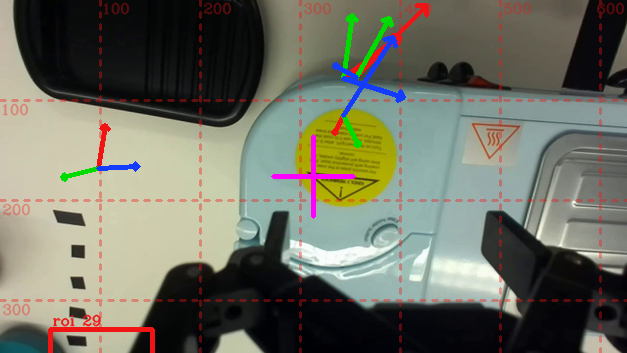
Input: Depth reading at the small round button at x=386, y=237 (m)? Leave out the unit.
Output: 0.25
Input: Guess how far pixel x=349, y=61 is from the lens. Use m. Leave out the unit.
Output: 0.42
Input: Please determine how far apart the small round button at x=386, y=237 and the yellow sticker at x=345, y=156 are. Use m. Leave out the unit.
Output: 0.06
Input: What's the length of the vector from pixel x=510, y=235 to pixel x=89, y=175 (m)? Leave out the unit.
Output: 0.49
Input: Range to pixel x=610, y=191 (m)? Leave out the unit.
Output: 0.25
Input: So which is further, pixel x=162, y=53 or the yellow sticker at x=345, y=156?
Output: pixel x=162, y=53
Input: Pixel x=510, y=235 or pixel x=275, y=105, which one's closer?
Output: pixel x=510, y=235
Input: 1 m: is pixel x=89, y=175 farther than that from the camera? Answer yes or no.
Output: No.
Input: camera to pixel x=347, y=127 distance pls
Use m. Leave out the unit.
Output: 0.23
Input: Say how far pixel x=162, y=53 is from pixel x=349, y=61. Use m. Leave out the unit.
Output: 0.22
